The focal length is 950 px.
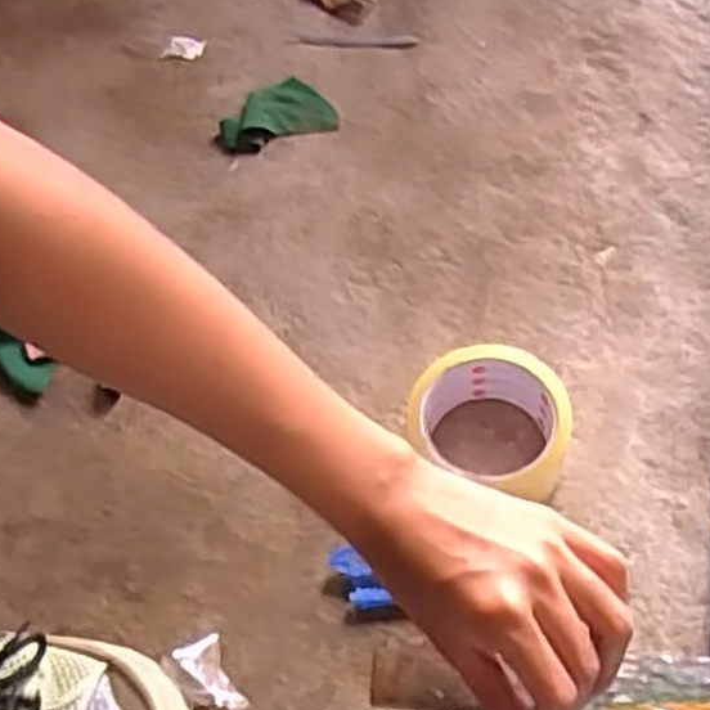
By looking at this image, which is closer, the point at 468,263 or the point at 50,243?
the point at 50,243

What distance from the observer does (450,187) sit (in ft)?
2.32

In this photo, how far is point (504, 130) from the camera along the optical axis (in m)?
0.73

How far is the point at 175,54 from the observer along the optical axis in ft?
2.67

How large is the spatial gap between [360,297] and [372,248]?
4.4cm

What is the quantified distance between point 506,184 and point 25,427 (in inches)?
14.87

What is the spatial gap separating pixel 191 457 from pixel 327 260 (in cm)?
17.2

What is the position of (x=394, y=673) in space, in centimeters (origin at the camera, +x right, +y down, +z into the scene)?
(1.8, 14.1, 42.8)

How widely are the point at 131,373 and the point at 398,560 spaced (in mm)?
128

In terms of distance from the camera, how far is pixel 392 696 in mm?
426

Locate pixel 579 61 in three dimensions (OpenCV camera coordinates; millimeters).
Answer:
(185, -243, 767)

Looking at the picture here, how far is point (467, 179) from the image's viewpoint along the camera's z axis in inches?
27.96

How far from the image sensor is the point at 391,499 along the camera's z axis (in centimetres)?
39.6

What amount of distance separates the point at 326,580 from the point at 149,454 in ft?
0.47

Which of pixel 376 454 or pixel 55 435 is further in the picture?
pixel 55 435

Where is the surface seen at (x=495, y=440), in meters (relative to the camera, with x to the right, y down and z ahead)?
(0.088, 0.053, 0.594)

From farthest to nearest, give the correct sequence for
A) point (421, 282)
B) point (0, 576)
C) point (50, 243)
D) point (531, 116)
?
point (531, 116), point (421, 282), point (0, 576), point (50, 243)

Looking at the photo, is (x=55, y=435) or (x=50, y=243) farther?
(x=55, y=435)

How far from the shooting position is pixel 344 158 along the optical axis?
0.73 meters

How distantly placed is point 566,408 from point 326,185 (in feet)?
0.90

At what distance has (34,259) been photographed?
0.33 metres

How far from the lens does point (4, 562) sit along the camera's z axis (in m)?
0.60

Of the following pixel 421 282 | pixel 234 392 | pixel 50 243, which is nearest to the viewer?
pixel 50 243
